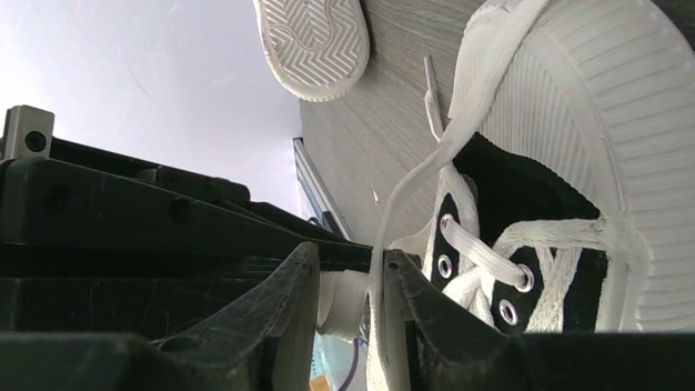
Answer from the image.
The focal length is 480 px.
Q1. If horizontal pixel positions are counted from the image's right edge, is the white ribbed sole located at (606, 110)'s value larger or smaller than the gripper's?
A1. smaller

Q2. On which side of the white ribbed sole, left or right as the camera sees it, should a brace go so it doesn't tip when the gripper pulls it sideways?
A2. left

